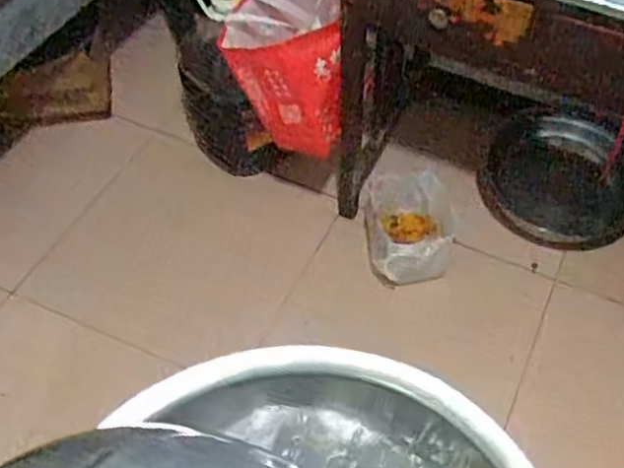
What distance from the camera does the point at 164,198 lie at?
200.3 cm

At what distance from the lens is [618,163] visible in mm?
1438

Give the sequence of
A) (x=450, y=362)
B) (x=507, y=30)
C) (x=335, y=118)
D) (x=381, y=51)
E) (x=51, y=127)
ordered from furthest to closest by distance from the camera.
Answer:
(x=51, y=127)
(x=450, y=362)
(x=335, y=118)
(x=381, y=51)
(x=507, y=30)

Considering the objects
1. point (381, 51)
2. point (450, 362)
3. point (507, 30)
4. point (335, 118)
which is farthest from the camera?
point (450, 362)

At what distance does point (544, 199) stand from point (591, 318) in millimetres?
315

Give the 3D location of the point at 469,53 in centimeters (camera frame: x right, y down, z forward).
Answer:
(30.5, -34.7, 128.1)

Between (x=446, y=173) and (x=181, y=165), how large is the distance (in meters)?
0.772

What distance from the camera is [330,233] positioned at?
177.8 cm

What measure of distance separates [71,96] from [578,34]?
136.9 centimetres

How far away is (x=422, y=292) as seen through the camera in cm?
173.1

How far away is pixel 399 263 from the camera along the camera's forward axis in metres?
1.552

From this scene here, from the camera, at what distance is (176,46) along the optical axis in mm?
1864

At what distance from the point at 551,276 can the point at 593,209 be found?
196 millimetres

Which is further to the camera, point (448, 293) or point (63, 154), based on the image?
point (63, 154)

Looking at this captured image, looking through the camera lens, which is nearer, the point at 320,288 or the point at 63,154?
the point at 320,288

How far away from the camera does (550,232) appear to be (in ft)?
5.410

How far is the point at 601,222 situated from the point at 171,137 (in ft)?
3.953

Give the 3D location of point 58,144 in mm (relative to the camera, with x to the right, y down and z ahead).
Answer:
(-683, -244, 1981)

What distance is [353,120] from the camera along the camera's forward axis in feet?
5.270

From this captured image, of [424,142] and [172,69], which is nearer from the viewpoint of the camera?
[424,142]

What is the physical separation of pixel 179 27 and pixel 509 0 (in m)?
0.985

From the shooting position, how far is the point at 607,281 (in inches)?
61.91

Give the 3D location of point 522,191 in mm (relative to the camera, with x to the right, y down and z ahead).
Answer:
(521, -106, 1618)
